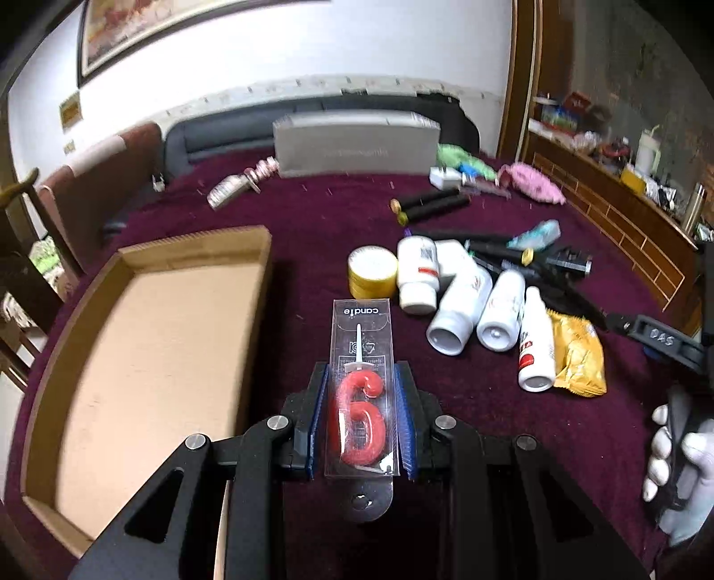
From the lens, pixel (x=163, y=115) is about 43.9in away.
distance from pixel (x=266, y=133) to pixel (x=504, y=379) is roughly 58.9in
The real-world distance between pixel (x=423, y=457) and pixel (x=478, y=345) is approximately 6.3in.
Pixel (x=478, y=345) has a depth from the camera of 8.0in.
In this image, the depth of pixel (x=212, y=345) is roughly 7.6in.
